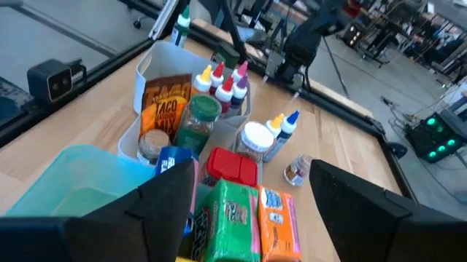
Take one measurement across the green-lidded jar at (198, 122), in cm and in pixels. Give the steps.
True size ≈ 4.5 cm
Opposite edges: (182, 115), (212, 129)
Size in the image = √((212 - 182)² + (129 - 115)²) = 33 px
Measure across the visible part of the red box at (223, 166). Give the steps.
True size ≈ 7.0 cm
Opposite edges: (204, 166), (257, 167)
Size in the image = √((257 - 204)² + (167 - 166)²) = 53 px
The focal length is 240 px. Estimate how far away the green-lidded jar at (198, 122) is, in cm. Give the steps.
Distance = focal length × true size / size in the image = 240 × 4.5 / 33 = 32.7 cm
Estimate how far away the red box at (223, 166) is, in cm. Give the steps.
Distance = focal length × true size / size in the image = 240 × 7.0 / 53 = 31.7 cm
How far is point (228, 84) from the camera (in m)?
0.377
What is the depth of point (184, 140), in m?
0.331
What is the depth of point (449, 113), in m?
3.110
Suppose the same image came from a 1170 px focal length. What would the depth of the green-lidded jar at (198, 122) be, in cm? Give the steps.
Distance = focal length × true size / size in the image = 1170 × 4.5 / 33 = 159.5 cm
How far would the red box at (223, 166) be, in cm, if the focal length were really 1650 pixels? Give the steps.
Distance = focal length × true size / size in the image = 1650 × 7.0 / 53 = 217.9 cm
